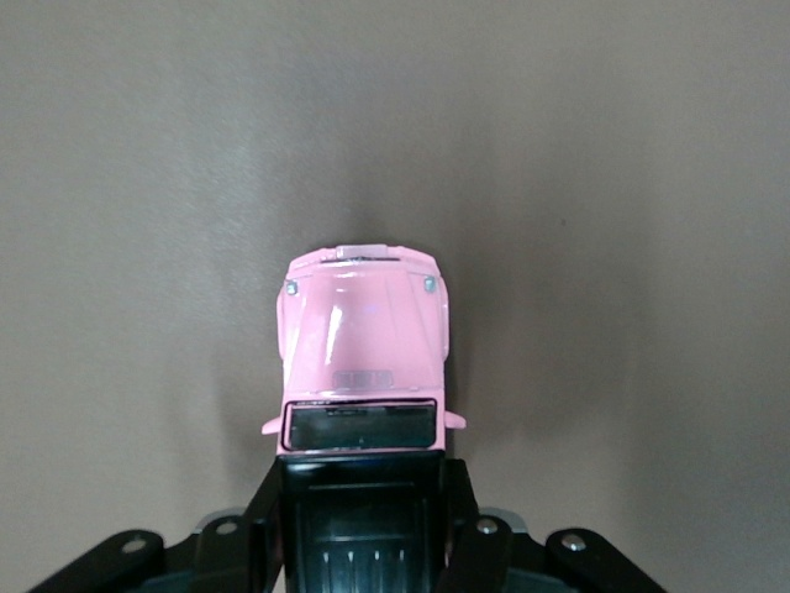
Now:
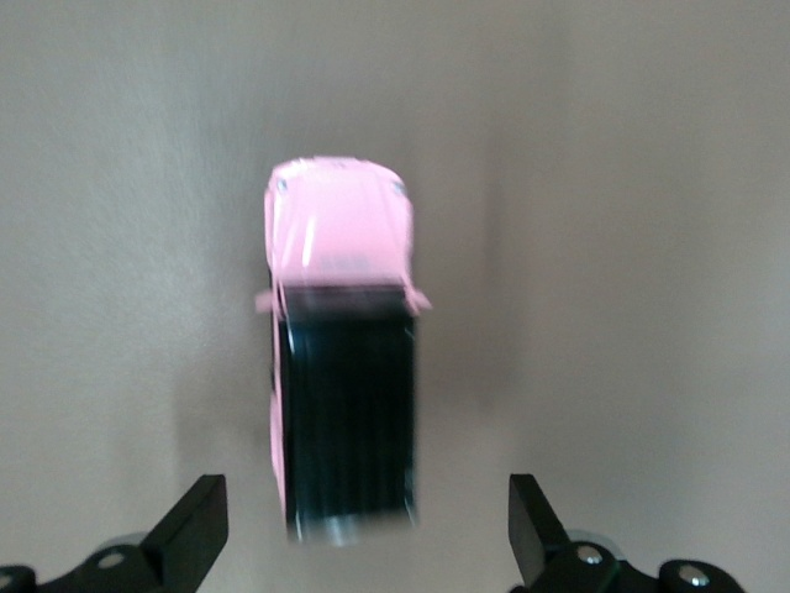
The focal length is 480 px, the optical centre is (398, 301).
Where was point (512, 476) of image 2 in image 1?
on the gripper
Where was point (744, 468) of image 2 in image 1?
out of view
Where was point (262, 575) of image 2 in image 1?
out of view
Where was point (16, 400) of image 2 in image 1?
out of view
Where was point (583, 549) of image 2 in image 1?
on the gripper
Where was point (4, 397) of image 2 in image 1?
out of view
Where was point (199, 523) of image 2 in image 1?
on the gripper
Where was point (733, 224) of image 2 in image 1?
out of view
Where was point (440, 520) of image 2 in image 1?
out of view
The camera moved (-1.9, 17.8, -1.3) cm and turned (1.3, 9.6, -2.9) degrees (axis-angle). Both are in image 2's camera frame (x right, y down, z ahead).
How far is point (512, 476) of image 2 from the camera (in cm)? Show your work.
In image 1: it moves with the camera, so can't triangulate
Estimated depth ≈ 14.6 cm
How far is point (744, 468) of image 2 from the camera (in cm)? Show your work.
In image 1: out of view, so can't triangulate
Estimated depth ≈ 24.9 cm
